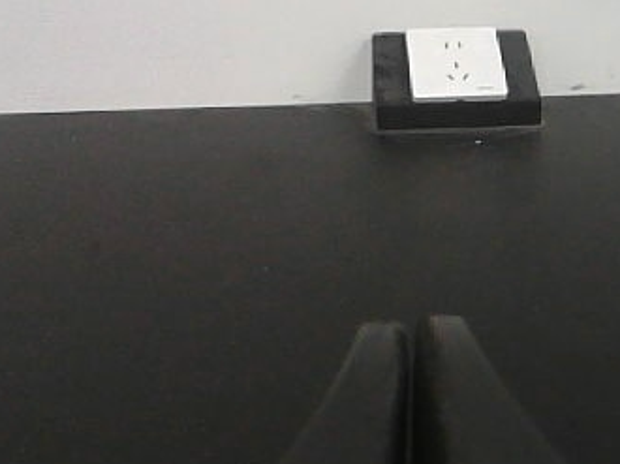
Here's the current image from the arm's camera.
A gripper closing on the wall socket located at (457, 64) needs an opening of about 8.4 cm.
